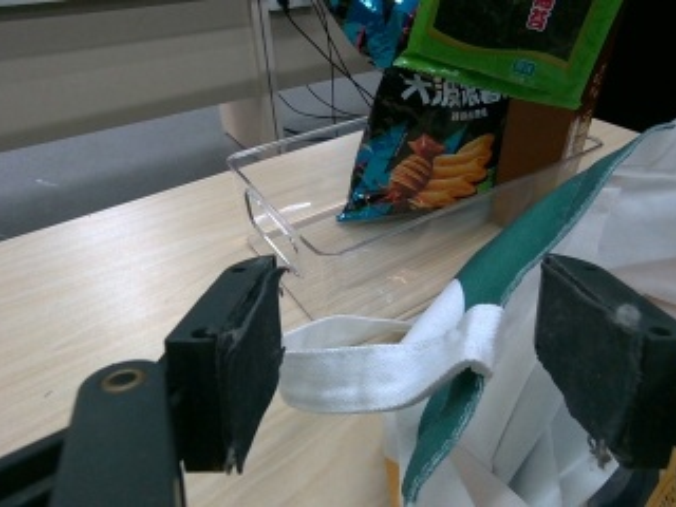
Q1. Distance of the spot at pixel <60, 286> from the lens? Reply in plain English.
A1. The range from the camera to the spot at pixel <60, 286> is 36.3 cm.

Q2. Where in the image do you see a blue chip packet, and how far from the camera (in cm)?
A2. <429, 144>, 34.2 cm

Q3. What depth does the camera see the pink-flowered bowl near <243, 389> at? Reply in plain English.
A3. This photo doesn't show any pink-flowered bowl.

